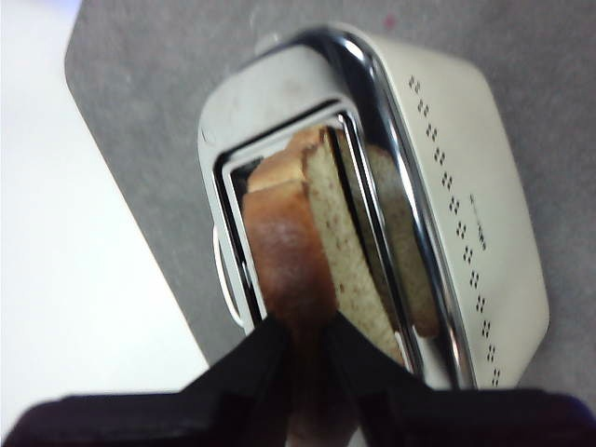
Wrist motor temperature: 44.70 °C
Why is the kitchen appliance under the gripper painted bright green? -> It isn't green; it's cream-white.
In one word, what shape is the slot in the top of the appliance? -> Rectangular
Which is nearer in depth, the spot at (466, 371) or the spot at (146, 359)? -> the spot at (466, 371)
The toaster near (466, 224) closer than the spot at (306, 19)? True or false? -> true
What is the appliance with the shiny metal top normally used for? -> Toasting bread
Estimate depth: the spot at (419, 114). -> 21.6 cm
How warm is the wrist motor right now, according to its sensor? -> 44.70 °C
